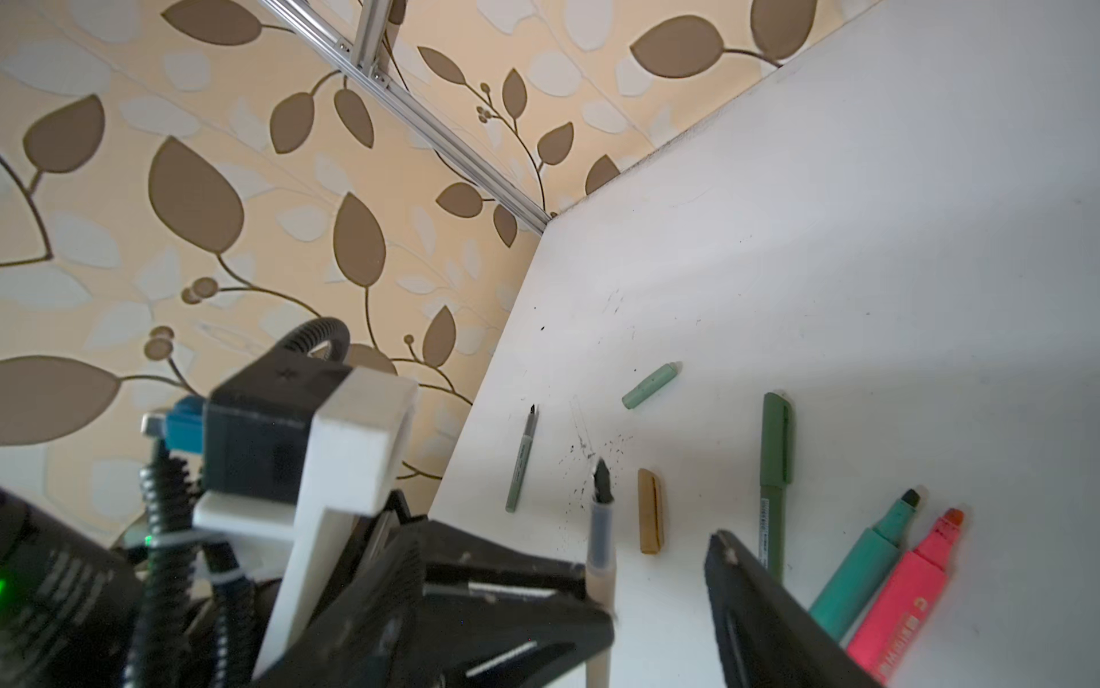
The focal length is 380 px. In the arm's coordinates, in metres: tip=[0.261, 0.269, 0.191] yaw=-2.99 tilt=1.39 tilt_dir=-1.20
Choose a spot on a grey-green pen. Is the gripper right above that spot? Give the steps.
Grey-green pen: pixel (523, 462)
Where the gripper would land: (864, 664)
Gap right in the image ≈ -0.263 m
Gap up in the image ≈ 0.204 m
Image right, in the arm's axes = (cos(yaw), sin(yaw)) = (cos(-2.99), sin(-2.99)) = (-0.989, -0.151)
Image up, in the arm's axes = (-sin(yaw), cos(yaw)) = (0.151, -0.989)
Move = gap right × image right + gap up × image up = -0.263 × (-0.989, -0.151) + 0.204 × (0.151, -0.989) = (0.291, -0.162) m
New position = tip + move = (0.261, 0.269) + (0.291, -0.162) = (0.552, 0.107) m
Length of the move = √(0.291² + (-0.162)²) = 0.333 m
Lined up (within 0.02 m)? 0.333 ≥ 0.02, so no
